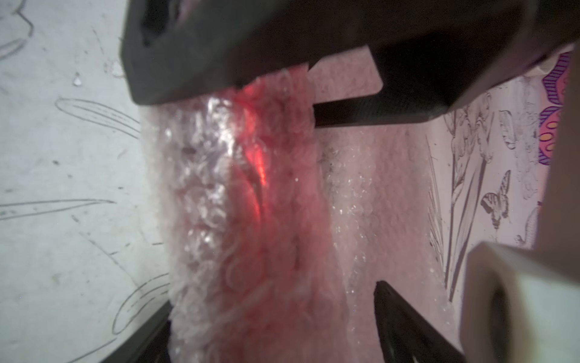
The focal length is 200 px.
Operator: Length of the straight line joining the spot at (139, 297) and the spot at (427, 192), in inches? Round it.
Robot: Roughly 9 in
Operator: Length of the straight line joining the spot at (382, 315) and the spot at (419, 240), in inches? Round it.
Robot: Roughly 5 in
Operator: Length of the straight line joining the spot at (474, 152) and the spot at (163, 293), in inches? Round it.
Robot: Roughly 12 in
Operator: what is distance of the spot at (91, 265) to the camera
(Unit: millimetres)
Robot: Roughly 81 mm
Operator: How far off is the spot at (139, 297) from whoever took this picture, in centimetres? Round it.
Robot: Roughly 9 cm
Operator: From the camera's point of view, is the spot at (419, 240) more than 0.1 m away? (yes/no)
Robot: Yes
